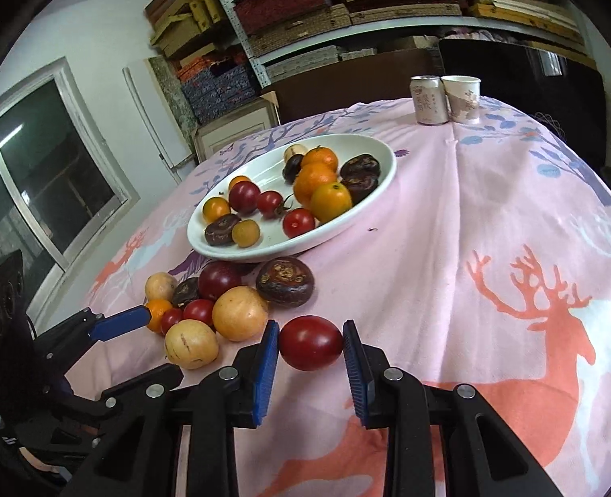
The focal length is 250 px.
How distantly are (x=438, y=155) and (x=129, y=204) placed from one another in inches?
59.65

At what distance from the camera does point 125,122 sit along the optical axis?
3.413 feet

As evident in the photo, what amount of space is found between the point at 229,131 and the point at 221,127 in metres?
0.065

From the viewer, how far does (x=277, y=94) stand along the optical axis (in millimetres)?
1152

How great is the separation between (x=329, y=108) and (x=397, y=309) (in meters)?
1.230

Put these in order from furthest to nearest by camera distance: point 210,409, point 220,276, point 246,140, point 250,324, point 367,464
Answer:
point 246,140 > point 220,276 > point 250,324 > point 367,464 > point 210,409

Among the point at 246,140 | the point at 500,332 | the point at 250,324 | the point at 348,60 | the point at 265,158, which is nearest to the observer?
the point at 500,332

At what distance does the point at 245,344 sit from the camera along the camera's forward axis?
17.2cm

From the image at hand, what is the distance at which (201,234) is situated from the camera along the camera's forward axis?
0.912ft

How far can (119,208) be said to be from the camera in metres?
1.151

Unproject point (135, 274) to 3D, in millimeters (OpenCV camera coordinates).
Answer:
(-276, 36, 332)

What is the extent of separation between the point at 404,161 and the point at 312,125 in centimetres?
35.1

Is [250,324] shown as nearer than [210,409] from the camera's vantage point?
No

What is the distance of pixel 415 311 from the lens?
0.140 m

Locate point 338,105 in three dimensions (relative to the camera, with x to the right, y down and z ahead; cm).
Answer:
(15.7, -72.2, 109.1)

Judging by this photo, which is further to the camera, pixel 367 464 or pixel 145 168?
pixel 145 168

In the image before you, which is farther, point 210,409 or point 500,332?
point 500,332

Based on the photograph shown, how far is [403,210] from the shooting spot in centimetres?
22.1

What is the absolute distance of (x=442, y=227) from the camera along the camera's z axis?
0.599 ft

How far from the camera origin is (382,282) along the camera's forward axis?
6.71 inches

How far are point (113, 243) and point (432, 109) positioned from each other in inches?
57.96

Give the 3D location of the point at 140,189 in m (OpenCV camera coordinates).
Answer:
(-0.980, -0.368, 1.205)

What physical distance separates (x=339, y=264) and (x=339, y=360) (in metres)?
0.083
